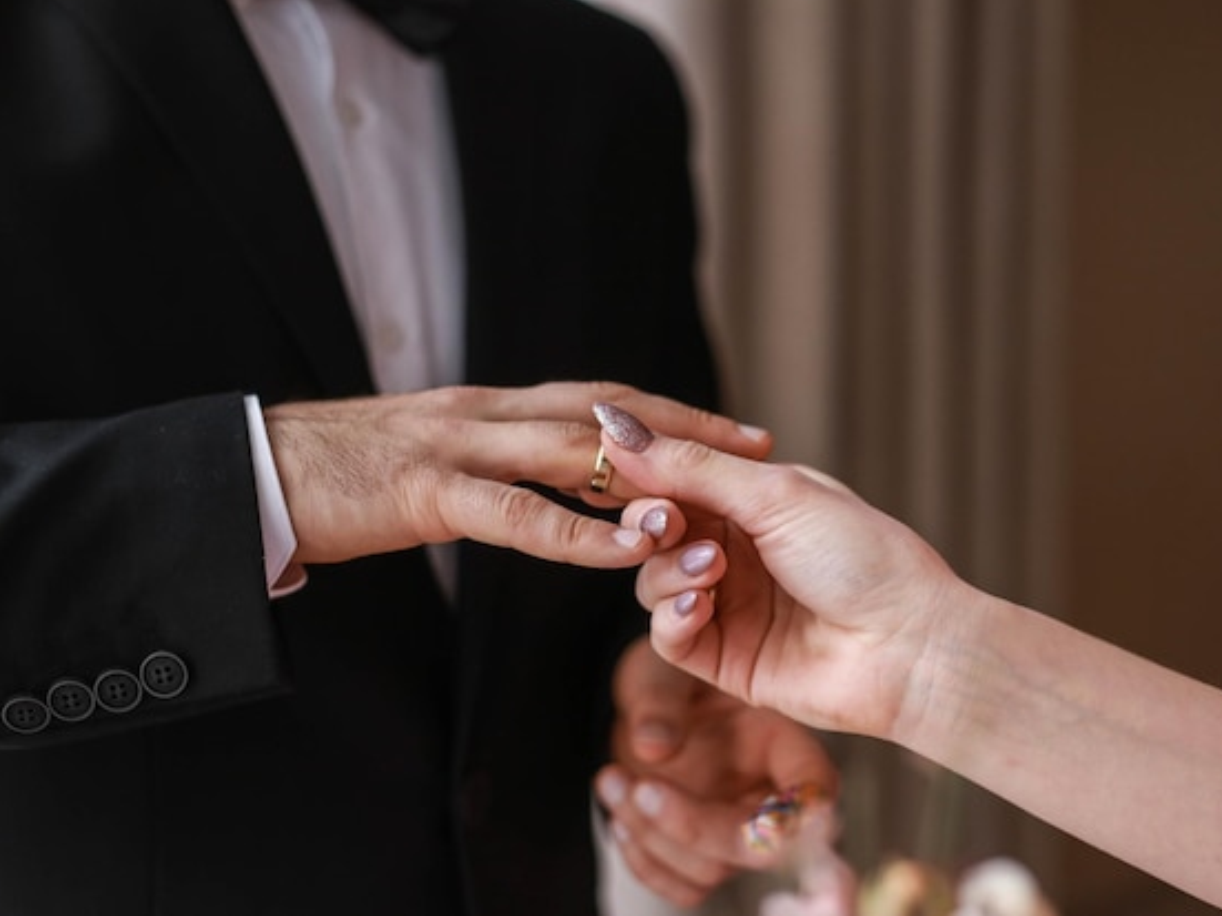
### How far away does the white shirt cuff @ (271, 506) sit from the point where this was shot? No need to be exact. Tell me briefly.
The distance between the lens and the white shirt cuff @ (271, 506) is 86 cm.

